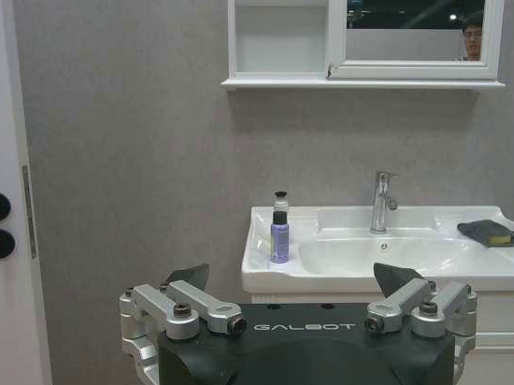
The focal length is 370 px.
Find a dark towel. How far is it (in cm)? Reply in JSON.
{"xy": [489, 233], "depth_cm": 102.9}
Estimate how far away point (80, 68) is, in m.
1.122
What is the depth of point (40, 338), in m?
0.677
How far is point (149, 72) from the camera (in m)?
1.125
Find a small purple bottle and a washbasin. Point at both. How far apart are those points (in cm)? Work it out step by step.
Small purple bottle: at (278, 229), depth ≈ 87.0 cm
Washbasin: at (335, 249), depth ≈ 107.7 cm
Gap across the image ≈ 18.7 cm
Depth gap = 107.7 − 87.0 = 20.7 cm
Total distance = √(gap across the image² + depth gap²) = √(18.7² + 20.7²) = 27.9 cm
